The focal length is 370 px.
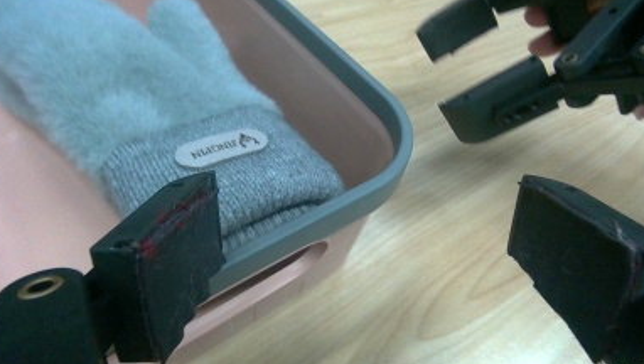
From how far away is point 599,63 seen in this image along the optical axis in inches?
4.85

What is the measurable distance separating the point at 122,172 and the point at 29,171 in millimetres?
114

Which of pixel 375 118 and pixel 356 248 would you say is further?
pixel 356 248

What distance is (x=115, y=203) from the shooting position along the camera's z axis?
5.36 inches

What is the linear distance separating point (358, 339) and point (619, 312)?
0.13 meters

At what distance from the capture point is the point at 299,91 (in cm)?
19.4

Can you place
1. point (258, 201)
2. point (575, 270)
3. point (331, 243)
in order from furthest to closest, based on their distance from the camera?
point (331, 243) > point (258, 201) > point (575, 270)

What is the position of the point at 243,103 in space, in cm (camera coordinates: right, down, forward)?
(-3.7, -3.7, 17.4)

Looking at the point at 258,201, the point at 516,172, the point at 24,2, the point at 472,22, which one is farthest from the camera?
the point at 516,172

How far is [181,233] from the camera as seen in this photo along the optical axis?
74mm

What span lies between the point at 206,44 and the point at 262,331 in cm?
15.0

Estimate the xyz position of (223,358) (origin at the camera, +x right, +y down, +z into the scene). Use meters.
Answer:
(-0.044, 0.079, 0.164)

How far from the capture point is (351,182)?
17.9 centimetres

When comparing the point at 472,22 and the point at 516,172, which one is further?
the point at 516,172

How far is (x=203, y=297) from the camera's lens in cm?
8.3

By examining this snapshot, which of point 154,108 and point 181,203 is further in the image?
point 154,108

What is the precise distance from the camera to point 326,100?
0.18 meters

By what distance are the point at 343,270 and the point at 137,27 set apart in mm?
157

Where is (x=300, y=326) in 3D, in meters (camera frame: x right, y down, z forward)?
(-0.010, 0.069, 0.176)

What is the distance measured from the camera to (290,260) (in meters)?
0.14

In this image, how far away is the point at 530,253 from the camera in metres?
0.09

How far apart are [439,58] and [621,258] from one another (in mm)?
176

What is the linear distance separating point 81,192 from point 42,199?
0.059ft
